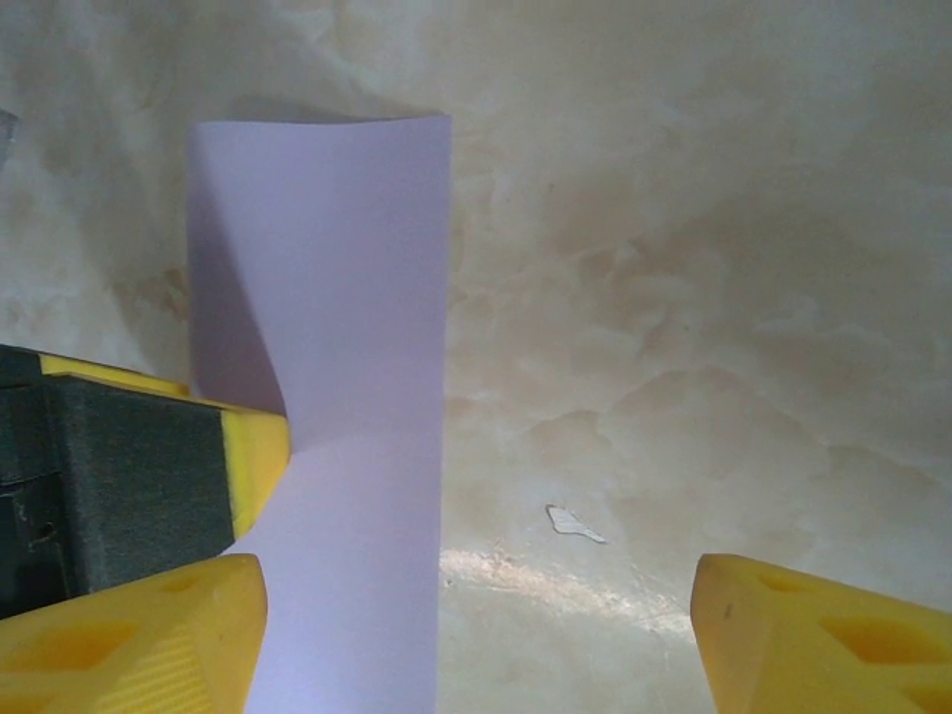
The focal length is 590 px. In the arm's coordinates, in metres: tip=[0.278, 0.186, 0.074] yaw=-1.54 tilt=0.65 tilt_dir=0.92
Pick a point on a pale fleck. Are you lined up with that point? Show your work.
Pale fleck: pixel (570, 521)
Going straight down, the gripper lands at: (607, 488)
Offset right in the picture ≈ -0.010 m
Offset up in the picture ≈ -0.010 m
Picture right, in the arm's axes = (cos(yaw), sin(yaw)) = (cos(-1.54), sin(-1.54)) = (0.031, -1.000)
Picture up, in the arm's axes = (-sin(yaw), cos(yaw)) = (1.000, 0.031)
Move = offset right · picture right + offset up · picture up = -0.010 · (0.031, -1.000) + (-0.010) · (1.000, 0.031) = (-0.010, 0.010) m
New position = tip + move = (0.278, 0.186) + (-0.010, 0.010) = (0.268, 0.196) m
Length of the move = √((-0.010)² + 0.010²) = 0.014 m
Lined up (within 0.02 m)? 0.014 < 0.02, so yes
